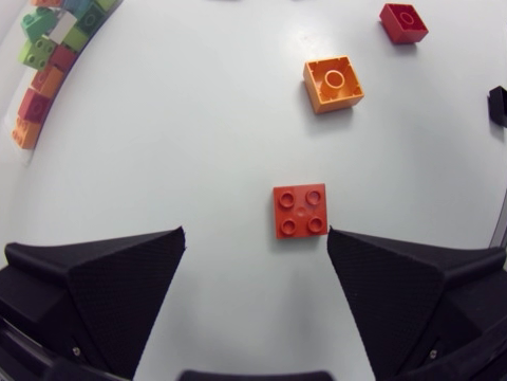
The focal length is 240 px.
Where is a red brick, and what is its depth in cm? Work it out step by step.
Location: (299, 212)
Endpoints: (273, 213), (326, 209)
Span in the image = √((326 - 273)² + (213 - 209)²) = 53 px
Real span ≈ 3.2 cm
Depth = focal length · real span / span in the image = 240 · 3.2 / 53 = 14.5 cm
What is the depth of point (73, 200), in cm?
17.5
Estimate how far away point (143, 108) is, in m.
0.17
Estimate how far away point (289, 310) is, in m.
0.15
